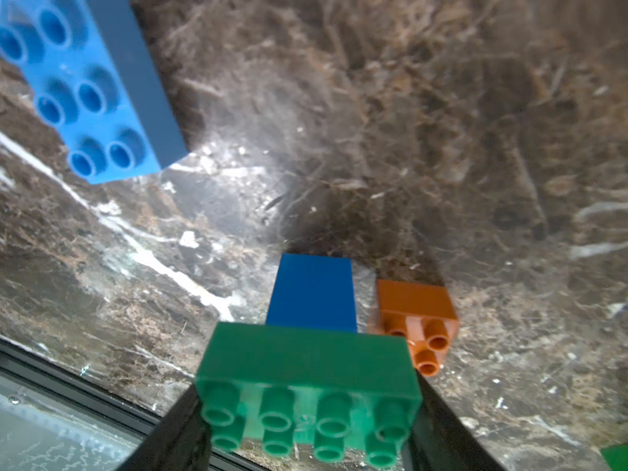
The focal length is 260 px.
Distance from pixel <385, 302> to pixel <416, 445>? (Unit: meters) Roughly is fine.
0.05
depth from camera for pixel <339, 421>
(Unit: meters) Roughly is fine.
0.07
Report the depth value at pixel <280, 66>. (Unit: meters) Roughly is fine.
0.09
